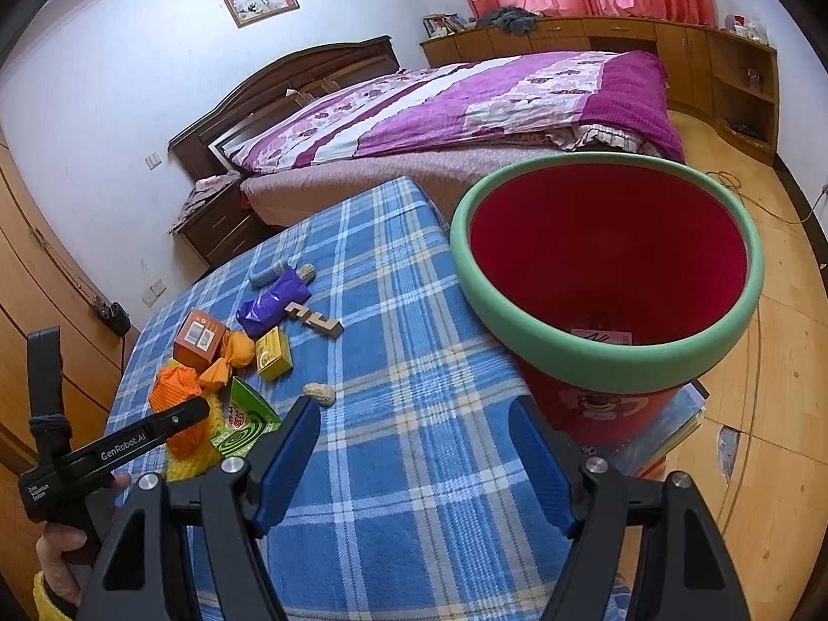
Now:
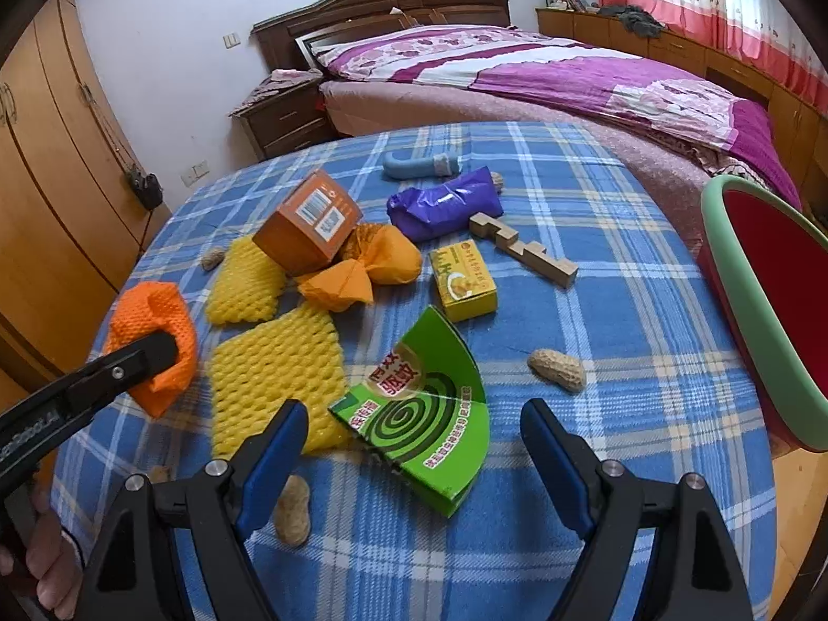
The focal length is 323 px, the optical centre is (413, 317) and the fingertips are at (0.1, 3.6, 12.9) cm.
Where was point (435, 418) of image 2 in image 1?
[252, 435]
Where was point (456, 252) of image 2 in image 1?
[267, 337]
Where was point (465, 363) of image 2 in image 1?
[261, 404]
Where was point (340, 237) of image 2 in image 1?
[214, 346]
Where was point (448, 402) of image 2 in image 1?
[262, 426]
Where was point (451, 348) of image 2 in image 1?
[251, 398]
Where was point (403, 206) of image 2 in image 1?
[243, 316]
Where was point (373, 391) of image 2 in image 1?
[229, 428]
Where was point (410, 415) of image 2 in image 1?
[242, 436]
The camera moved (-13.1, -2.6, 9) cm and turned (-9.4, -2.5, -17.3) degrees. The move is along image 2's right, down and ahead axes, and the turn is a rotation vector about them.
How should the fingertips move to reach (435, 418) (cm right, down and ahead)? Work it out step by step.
In image 1: (252, 435)
Lens distortion: too large to triangulate
Depth by eye ≈ 12.3 cm
Right of the camera ≈ 0.9 cm
Down from the camera ≈ 4.0 cm
Offset = (right, down, depth) - fingertips = (0.9, 4.0, 12.3) - (0.1, 3.6, 12.9) = (0.8, 0.4, -0.6) cm
Would closing now pinch that exact spot? yes
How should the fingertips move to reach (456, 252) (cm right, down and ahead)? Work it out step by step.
In image 1: (267, 337)
Lens distortion: too large to triangulate
Depth by eye ≈ 16.9 cm
Right of the camera = (x - centre x) * depth / focal length = (456 - 413) * 16.9 / 323 = 2.2 cm
Down from the camera = (y - centre y) * depth / focal length = (252 - 317) * 16.9 / 323 = -3.4 cm
Offset = (right, down, depth) - fingertips = (2.2, -3.4, 16.9) - (0.1, 3.6, 12.9) = (2.1, -7.0, 4.0) cm
Would closing now pinch that exact spot? no
